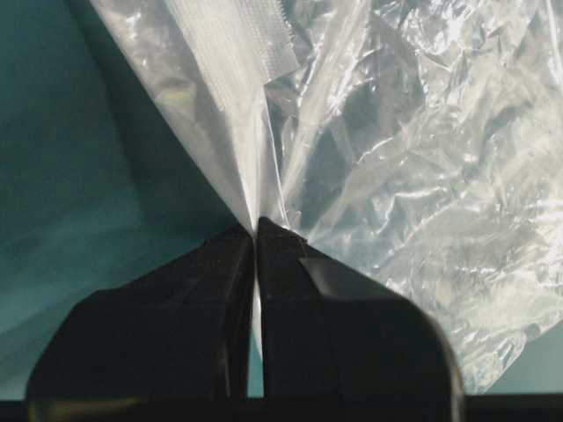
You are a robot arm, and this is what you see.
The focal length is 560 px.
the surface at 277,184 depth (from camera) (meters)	0.18
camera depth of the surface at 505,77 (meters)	0.21
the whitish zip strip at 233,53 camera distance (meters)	0.17
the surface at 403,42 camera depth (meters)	0.19
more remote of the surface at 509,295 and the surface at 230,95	surface at 509,295
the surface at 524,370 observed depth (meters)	0.28
